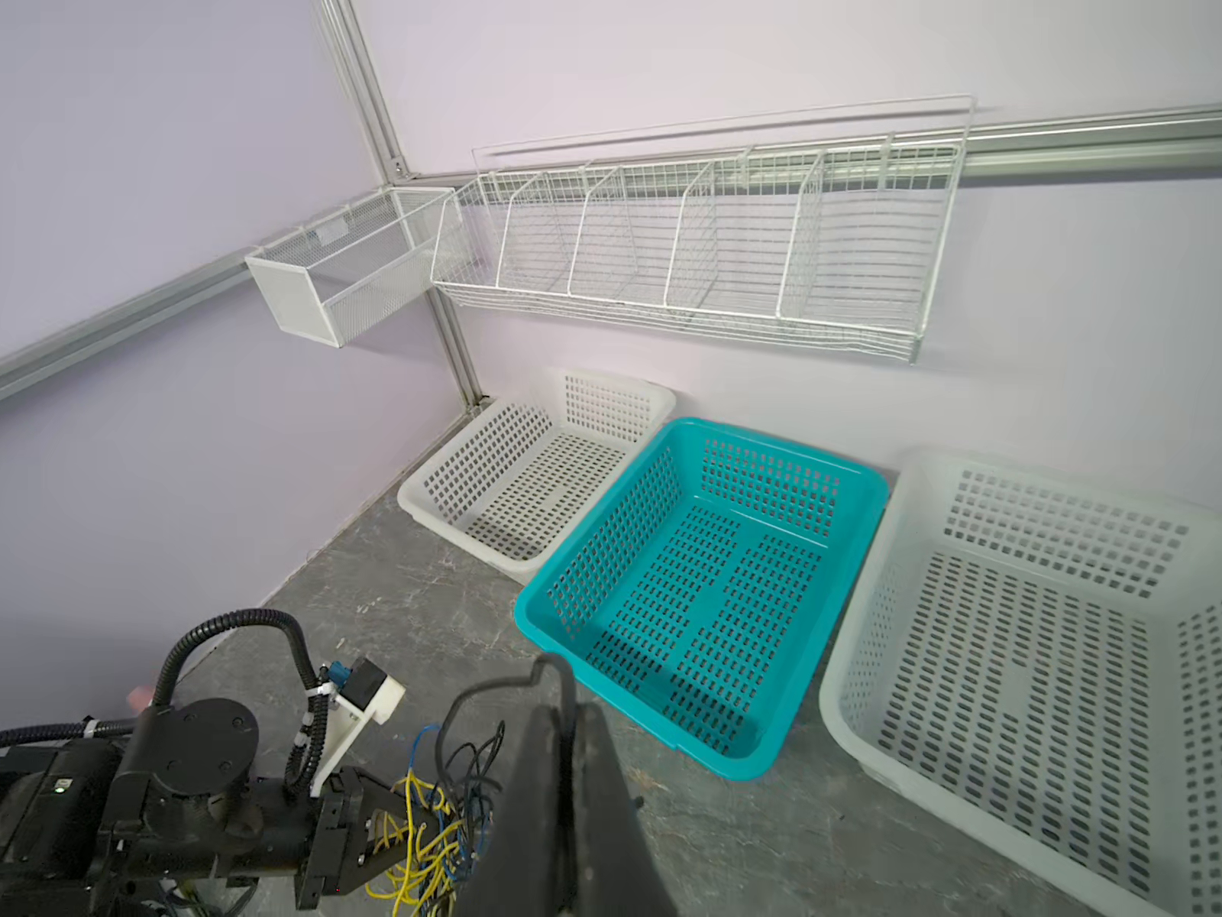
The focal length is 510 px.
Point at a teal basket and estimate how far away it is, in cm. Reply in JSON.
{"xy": [688, 597], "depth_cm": 60.5}
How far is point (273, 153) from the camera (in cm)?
69.6
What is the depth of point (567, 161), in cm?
66.8
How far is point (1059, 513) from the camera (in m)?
0.509
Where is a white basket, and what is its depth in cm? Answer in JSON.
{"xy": [1055, 689], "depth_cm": 45.9}
